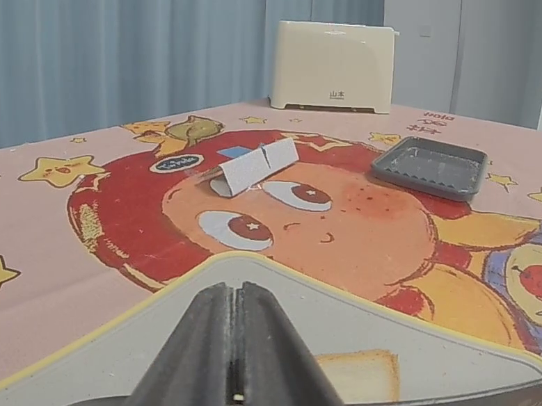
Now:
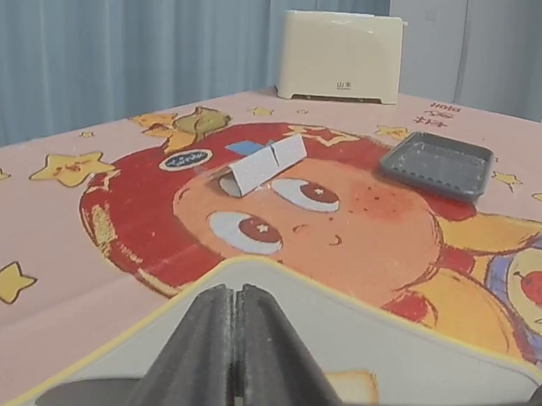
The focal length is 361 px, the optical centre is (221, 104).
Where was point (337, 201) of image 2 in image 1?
[329, 201]
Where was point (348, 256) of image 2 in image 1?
[340, 253]
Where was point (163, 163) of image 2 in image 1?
[154, 166]
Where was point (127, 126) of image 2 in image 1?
[119, 132]
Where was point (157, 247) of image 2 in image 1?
[144, 243]
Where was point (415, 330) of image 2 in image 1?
[414, 324]
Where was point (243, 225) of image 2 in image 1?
[232, 223]
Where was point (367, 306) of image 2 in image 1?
[362, 300]
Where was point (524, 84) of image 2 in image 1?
[518, 98]
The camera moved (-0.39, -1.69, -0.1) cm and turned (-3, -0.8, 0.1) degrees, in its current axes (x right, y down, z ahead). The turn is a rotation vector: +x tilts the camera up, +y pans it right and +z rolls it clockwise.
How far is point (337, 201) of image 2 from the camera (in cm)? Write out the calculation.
Match in image 1: (329, 201)
Lens distortion: small
With the camera's turn undone = (329, 201) rotated by (3, 0.8, -0.1) degrees = (333, 181)
Parallax in y = 181 − 201 = -20 px
Pixels from centre = 181 − 104 = 77 px
Depth = (focal length × move down − pixels from centre × move ahead) ÷ parallax = (361 × (-1.69) − 77 × (-0.1)) ÷ (-20) = (-610.09 − (-7.7)) ÷ (-20) = -602.39 ÷ (-20) = 30.1 cm
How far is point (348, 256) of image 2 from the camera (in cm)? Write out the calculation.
Match in image 1: (340, 253)
Lens distortion: too large to triangulate
Depth ≈ 22.5 cm
